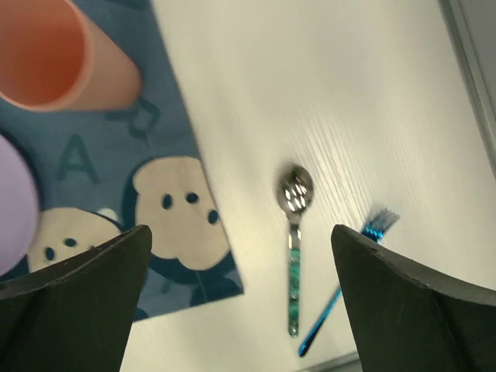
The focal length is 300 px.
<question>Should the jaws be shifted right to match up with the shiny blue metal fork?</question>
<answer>Yep</answer>
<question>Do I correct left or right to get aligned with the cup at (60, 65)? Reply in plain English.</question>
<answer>To bring the tool in line with the cup at (60, 65), nudge it left.</answer>
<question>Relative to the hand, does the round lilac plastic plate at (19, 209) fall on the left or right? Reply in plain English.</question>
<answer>The side of the gripper that the round lilac plastic plate is on is the left.</answer>
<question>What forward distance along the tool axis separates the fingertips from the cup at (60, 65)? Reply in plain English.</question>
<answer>Along the tool axis, the cup at (60, 65) sits beyond the tool tip by 172 mm.</answer>
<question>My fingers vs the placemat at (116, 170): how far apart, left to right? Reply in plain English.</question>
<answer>Taken left-right from the claw, the placemat is located 149 mm to the left.</answer>
